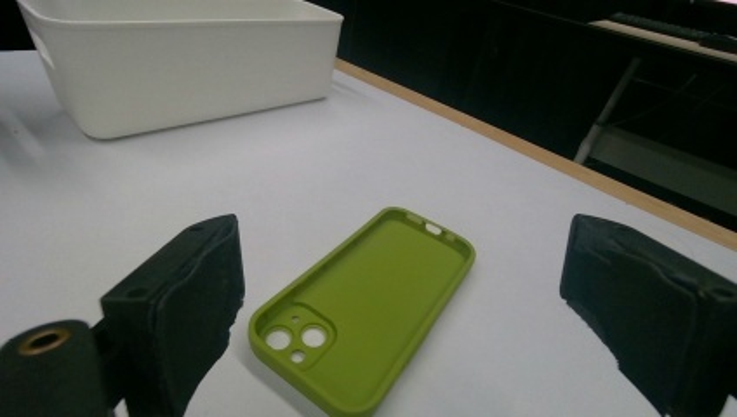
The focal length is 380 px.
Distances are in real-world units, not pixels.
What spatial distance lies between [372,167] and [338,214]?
8.3 cm

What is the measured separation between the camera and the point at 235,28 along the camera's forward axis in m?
0.334

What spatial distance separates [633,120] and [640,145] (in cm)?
11.2

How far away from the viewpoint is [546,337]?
0.227m

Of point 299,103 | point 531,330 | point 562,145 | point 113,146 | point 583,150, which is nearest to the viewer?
point 531,330

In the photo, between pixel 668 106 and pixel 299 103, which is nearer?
pixel 299 103

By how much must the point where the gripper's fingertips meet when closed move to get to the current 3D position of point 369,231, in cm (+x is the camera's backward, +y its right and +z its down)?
(-15.9, -0.8, 1.0)

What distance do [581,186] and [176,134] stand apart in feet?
1.324

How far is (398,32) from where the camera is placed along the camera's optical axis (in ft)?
5.208

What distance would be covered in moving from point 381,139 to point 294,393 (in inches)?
11.18

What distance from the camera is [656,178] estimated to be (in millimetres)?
1492

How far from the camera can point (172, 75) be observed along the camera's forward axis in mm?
318

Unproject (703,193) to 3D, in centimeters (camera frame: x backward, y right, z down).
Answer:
(-140.7, 125.9, -5.5)

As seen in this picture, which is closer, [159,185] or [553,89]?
[159,185]

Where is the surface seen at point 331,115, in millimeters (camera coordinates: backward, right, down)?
(-435, -42, -107)

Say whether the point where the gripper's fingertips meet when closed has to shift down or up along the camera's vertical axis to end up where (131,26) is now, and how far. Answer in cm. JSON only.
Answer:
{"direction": "up", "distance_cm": 14.1}

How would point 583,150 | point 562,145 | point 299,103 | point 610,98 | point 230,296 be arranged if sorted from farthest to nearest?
point 562,145, point 583,150, point 610,98, point 299,103, point 230,296

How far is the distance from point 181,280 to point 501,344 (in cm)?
20.0

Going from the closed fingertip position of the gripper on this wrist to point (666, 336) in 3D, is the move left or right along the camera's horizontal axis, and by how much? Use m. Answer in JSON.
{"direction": "right", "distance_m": 0.044}

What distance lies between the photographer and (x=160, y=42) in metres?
0.298

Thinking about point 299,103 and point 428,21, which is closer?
point 299,103

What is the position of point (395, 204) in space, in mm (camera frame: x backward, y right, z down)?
(-315, 23, -3)

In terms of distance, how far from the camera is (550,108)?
1642mm

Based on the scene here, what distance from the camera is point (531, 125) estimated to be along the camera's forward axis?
172.1cm

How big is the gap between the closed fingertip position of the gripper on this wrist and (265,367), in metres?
0.117

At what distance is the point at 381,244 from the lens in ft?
0.875

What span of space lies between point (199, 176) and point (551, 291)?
0.276 metres
